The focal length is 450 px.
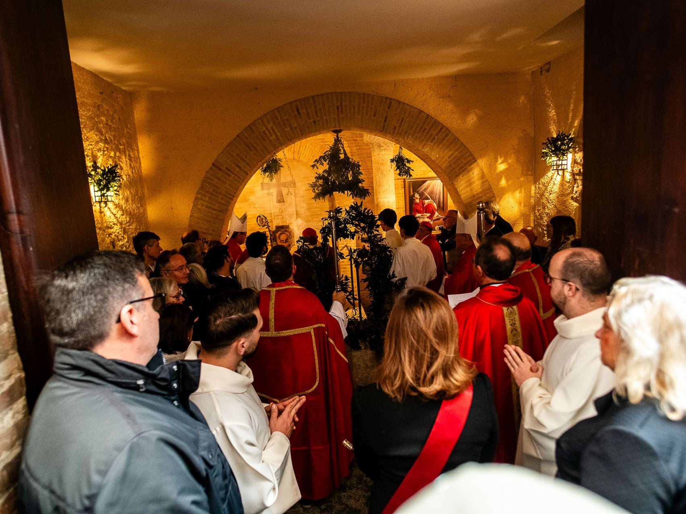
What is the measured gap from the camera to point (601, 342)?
143 centimetres

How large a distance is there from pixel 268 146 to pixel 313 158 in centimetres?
514

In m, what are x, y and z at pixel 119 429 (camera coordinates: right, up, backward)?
(-0.60, -0.46, -1.22)

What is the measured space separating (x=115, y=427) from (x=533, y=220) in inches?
299

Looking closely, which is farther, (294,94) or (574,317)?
(294,94)

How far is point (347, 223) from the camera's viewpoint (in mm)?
4512

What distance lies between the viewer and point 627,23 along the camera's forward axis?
1974 mm

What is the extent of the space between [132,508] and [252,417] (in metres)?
0.91

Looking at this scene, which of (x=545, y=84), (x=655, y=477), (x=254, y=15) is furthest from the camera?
(x=545, y=84)

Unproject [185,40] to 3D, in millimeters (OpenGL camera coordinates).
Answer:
(-1630, 2248, -4727)

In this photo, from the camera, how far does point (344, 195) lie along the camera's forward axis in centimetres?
1245

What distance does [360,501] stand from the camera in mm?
3422

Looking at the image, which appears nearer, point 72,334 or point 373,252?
point 72,334

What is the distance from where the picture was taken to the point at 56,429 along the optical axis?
4.17 ft

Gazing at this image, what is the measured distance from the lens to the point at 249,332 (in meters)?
2.22

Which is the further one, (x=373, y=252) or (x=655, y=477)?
(x=373, y=252)

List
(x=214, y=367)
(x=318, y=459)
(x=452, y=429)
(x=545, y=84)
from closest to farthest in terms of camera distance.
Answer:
(x=452, y=429), (x=214, y=367), (x=318, y=459), (x=545, y=84)

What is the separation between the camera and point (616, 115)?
2100mm

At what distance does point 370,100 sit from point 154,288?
545 centimetres

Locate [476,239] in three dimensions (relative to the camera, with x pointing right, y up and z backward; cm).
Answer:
(167, 21, -561)

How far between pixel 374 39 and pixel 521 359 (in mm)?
4068

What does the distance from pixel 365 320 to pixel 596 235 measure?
272cm

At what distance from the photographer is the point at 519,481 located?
1.62 ft
